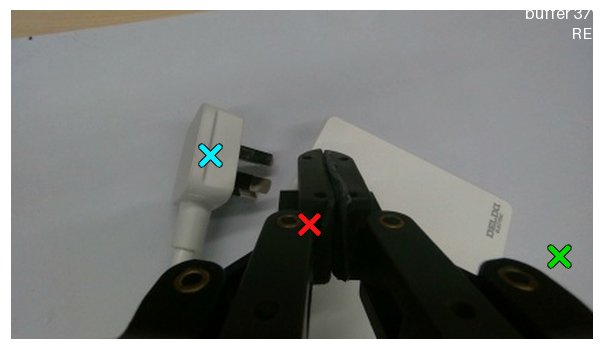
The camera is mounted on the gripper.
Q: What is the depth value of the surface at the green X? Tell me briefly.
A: 14.0 cm from the camera.
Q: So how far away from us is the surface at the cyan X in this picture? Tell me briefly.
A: About 10.4 cm.
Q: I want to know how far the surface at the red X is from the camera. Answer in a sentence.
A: The depth is 7.1 cm.
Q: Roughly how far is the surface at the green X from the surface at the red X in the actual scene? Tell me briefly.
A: 14.1 cm
